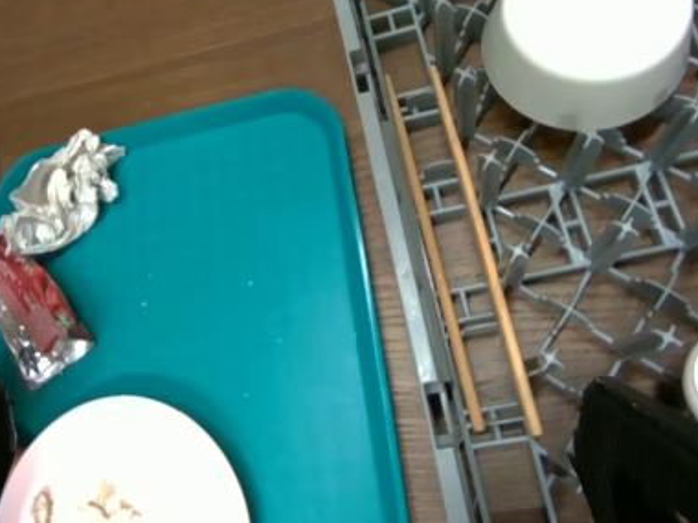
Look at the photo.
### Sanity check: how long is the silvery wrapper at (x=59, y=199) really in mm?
106

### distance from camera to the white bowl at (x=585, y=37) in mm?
325

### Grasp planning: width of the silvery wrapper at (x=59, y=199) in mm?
67

